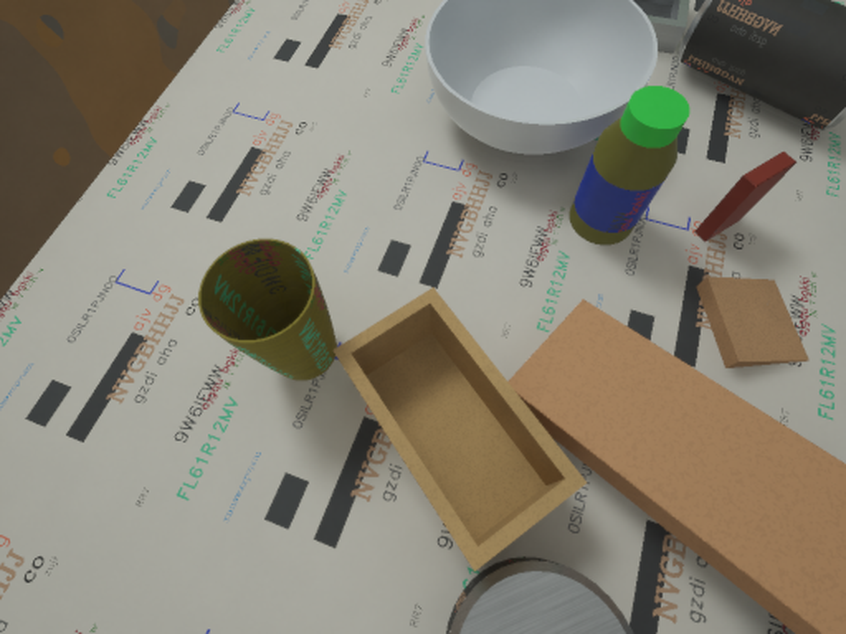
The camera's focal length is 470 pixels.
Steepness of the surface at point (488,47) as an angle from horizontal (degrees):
44 degrees
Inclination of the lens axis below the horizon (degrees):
66 degrees
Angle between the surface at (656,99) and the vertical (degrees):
90 degrees
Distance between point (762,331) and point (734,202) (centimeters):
7.9 cm
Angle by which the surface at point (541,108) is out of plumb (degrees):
90 degrees
